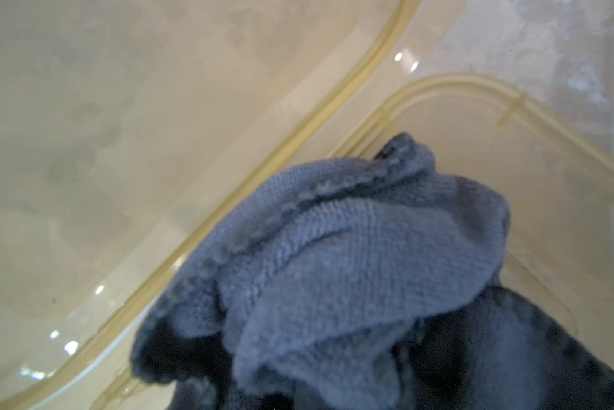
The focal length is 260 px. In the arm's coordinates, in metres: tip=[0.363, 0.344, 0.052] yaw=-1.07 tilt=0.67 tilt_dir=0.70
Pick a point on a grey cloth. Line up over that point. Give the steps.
Grey cloth: at (300, 315)
Spot straight below the gripper: (345, 303)
Gap right in the image ≈ -0.002 m
Gap up in the image ≈ 0.016 m (measured in the arm's xy plane; from this camera angle, the point appears below the landing spot)
Image right, in the arm's axes = (cos(yaw), sin(yaw)) = (cos(-1.07), sin(-1.07)) = (0.480, -0.877)
Image up, in the arm's axes = (-sin(yaw), cos(yaw)) = (0.877, 0.480)
Move = gap right × image right + gap up × image up = -0.002 × (0.480, -0.877) + 0.016 × (0.877, 0.480) = (0.013, 0.009) m
Goal = tip + move = (0.363, 0.344) + (0.013, 0.009) = (0.376, 0.353) m
Length of the move = √(0.013² + 0.009²) = 0.016 m
Lined up before the move (within 0.02 m)? 0.016 < 0.02, so yes
